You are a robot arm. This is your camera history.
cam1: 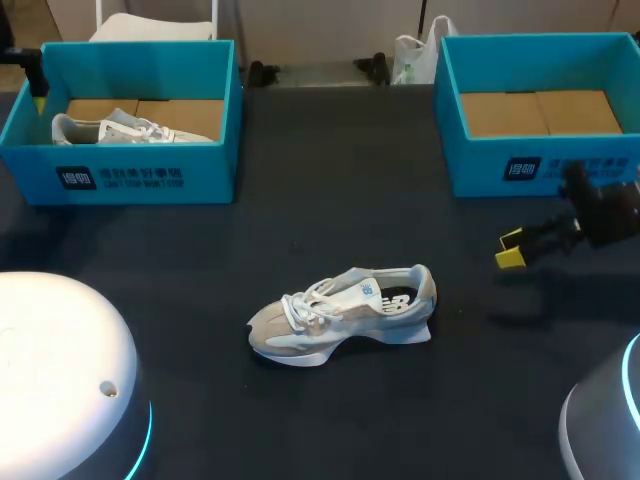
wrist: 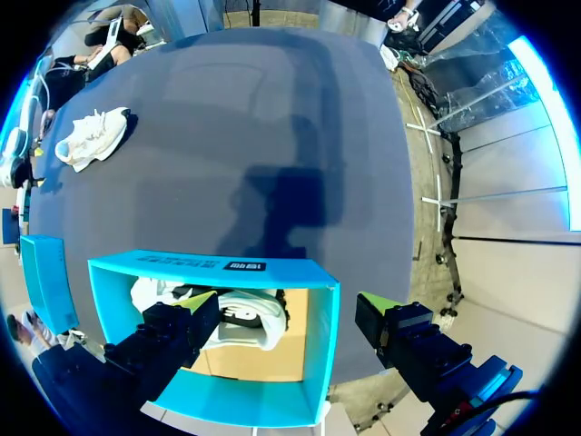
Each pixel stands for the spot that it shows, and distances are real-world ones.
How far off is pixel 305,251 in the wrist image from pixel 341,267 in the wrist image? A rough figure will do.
That's roughly 77 millimeters.
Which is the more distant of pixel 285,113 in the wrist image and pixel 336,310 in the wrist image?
Pixel 285,113 in the wrist image is further.
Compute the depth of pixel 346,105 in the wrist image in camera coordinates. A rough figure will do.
Estimated at 353 millimeters.
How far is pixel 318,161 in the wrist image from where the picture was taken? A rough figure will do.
About 344 millimeters.
